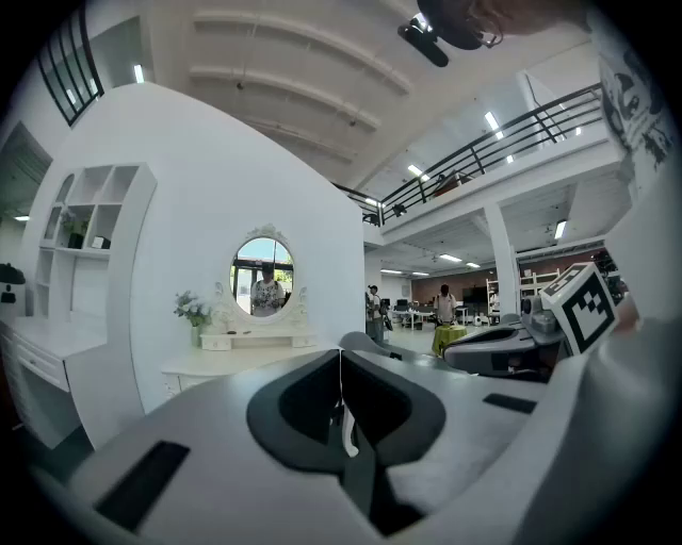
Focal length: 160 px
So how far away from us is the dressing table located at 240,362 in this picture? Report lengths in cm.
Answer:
Roughly 65.3 cm from the viewpoint.
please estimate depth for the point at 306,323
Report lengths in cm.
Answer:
112.7 cm, roughly.
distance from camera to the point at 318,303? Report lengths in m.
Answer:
Somewhere near 1.209 m.
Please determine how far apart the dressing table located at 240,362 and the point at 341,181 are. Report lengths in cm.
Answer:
Approximately 612.3 cm.
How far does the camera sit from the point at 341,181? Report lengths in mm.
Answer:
The point at 341,181 sits about 5421 mm away.
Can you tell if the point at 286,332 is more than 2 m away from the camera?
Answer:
no
